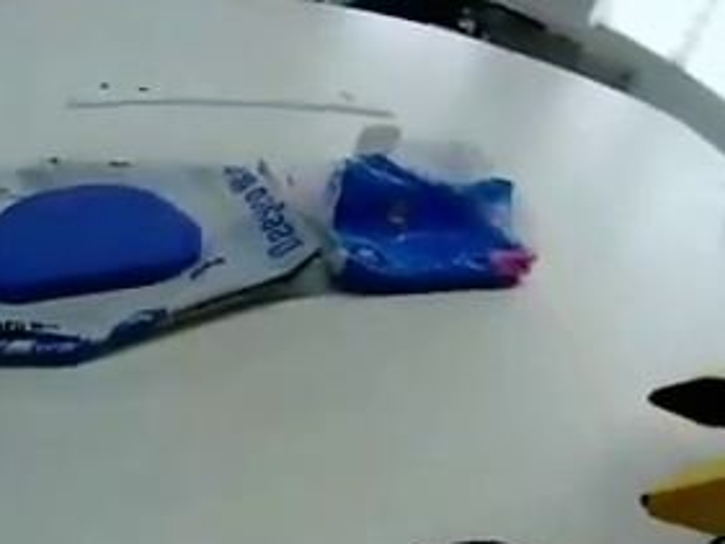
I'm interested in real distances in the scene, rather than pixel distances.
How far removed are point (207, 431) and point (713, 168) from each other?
1302 millimetres

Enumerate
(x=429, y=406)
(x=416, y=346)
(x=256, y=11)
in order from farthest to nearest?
(x=256, y=11) > (x=416, y=346) > (x=429, y=406)

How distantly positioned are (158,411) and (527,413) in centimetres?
16.1

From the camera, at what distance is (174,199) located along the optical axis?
27.3 centimetres

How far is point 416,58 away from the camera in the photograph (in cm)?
77.0

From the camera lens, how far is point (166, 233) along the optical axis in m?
0.246

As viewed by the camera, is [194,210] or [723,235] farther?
[723,235]

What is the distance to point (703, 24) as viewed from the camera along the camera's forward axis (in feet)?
6.748

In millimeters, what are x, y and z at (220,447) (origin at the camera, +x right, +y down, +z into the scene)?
(-50, 60, 179)

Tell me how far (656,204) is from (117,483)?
0.649 meters

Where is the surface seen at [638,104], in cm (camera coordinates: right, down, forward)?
(77.1, -50.8, 137.4)

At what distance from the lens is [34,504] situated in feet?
0.457

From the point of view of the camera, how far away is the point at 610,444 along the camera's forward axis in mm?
238

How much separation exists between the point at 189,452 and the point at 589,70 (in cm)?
261.8

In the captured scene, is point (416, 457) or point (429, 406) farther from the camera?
point (429, 406)

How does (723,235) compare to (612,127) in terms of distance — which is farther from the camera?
(612,127)

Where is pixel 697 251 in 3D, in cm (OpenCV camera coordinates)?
(37.2, -3.7, 53.2)

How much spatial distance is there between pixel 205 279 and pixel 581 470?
18.8cm

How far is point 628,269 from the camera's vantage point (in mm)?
412

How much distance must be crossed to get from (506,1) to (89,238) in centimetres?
325.9

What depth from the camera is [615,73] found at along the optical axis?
2.384 metres

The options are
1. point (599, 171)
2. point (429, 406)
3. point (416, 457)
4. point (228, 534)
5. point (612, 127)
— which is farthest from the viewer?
point (612, 127)

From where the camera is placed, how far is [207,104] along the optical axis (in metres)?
0.418
